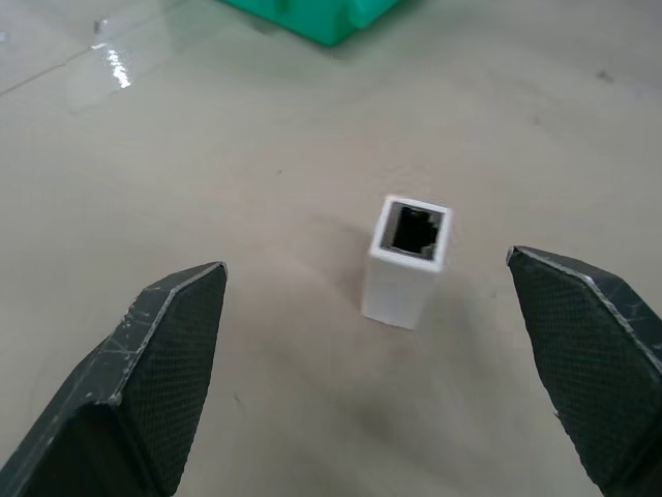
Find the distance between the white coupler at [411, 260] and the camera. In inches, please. That's 3.8 inches.
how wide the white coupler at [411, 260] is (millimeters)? It's about 17 millimeters across.
